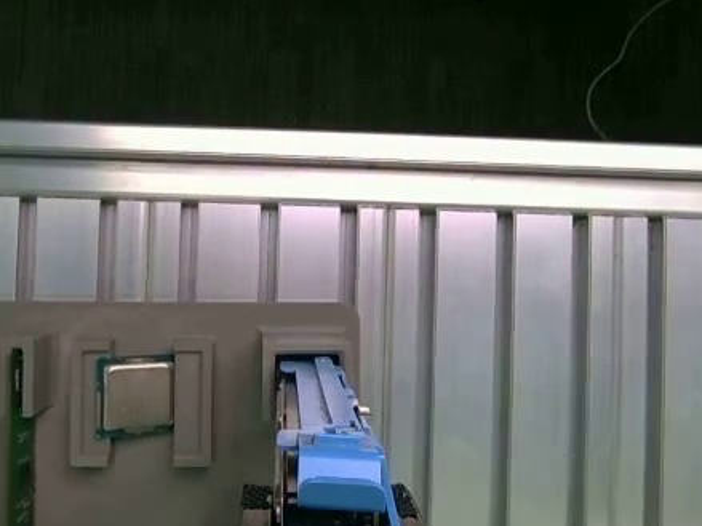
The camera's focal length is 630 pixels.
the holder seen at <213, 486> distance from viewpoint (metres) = 0.299
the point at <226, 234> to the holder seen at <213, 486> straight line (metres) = 0.121
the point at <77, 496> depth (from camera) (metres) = 0.291
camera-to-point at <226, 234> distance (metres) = 0.308
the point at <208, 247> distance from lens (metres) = 0.306
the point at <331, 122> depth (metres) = 1.124
